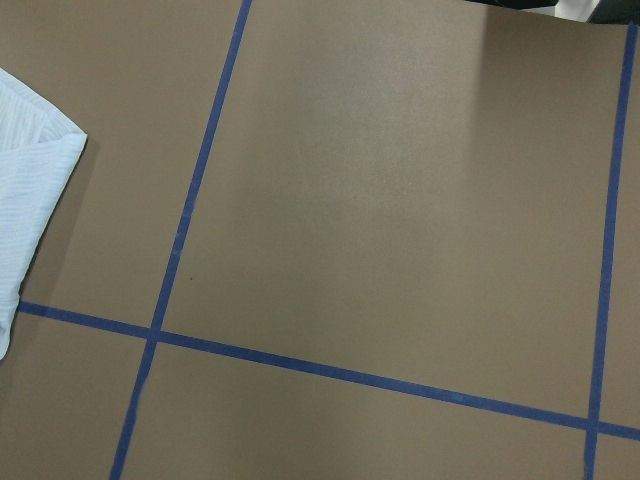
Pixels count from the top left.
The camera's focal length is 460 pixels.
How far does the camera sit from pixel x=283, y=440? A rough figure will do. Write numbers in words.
Four hundred six millimetres.
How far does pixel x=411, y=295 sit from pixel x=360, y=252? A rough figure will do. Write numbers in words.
Sixty-two millimetres.
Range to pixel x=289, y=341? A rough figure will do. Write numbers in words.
Four hundred twenty-two millimetres.
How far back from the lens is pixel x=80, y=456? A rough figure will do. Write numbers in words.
Four hundred four millimetres.
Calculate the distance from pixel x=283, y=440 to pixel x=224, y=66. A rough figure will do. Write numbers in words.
Three hundred sixty-eight millimetres.
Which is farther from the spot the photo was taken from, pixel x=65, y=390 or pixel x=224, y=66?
Pixel x=224, y=66.
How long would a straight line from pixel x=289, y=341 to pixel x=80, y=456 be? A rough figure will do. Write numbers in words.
Two hundred seven millimetres.
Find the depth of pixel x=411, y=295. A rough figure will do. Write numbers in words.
Four hundred twenty-nine millimetres.
